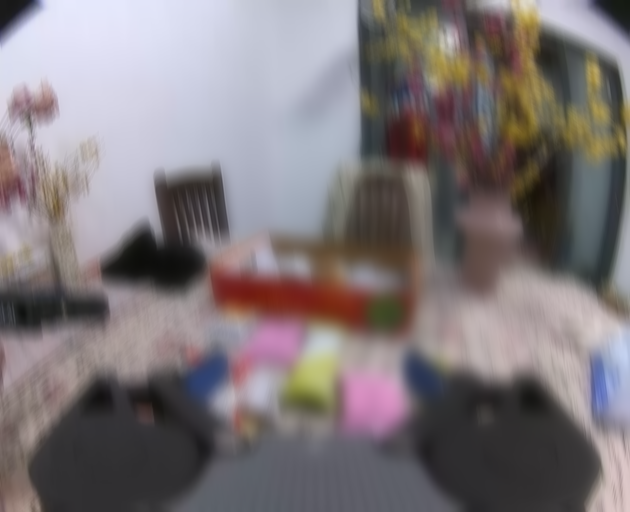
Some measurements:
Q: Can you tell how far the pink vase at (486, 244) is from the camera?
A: Around 0.50 m
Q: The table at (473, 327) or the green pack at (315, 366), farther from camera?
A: The table
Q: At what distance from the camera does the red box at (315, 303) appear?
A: Around 0.42 m
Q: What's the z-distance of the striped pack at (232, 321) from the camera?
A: Around 0.40 m
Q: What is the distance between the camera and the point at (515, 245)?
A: Around 2.98 m
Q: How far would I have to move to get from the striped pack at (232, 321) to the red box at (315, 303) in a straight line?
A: Around 0.12 m
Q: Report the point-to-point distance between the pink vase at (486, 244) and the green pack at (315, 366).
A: Around 0.41 m
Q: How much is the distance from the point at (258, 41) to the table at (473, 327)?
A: Around 1.91 m
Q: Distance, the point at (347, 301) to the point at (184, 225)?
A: Around 0.92 m
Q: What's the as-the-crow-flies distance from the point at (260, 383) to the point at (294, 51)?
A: Around 2.09 m
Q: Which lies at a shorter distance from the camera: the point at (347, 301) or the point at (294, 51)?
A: The point at (347, 301)
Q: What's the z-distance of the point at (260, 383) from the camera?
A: Around 0.29 m
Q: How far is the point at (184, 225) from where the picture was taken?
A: Around 1.07 m
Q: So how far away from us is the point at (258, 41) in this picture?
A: Around 1.32 m
